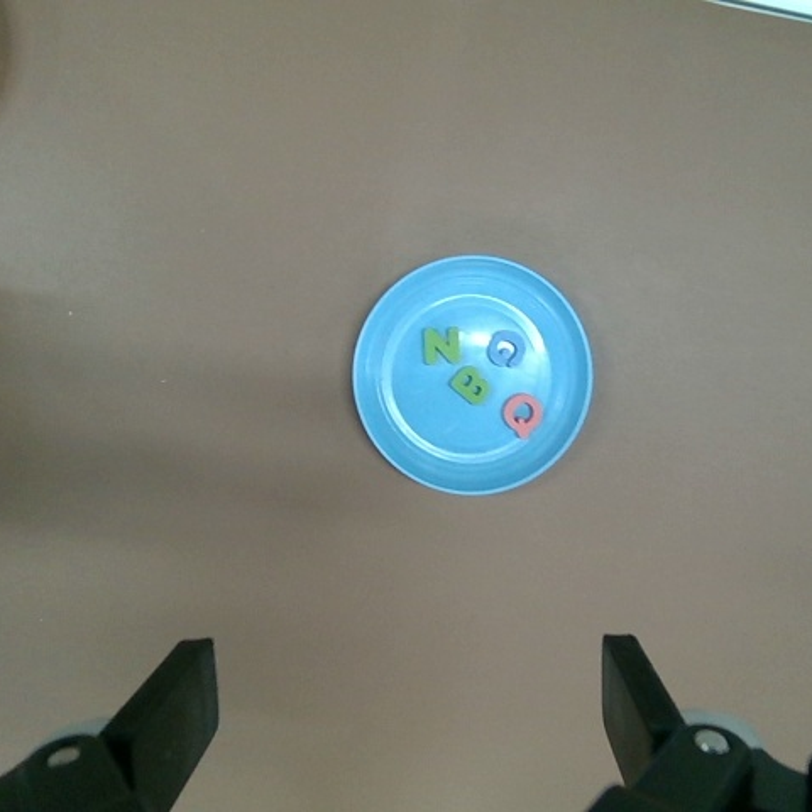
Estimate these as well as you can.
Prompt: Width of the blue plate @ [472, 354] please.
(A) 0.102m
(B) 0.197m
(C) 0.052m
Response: B

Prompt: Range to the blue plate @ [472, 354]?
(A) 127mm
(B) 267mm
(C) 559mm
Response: C

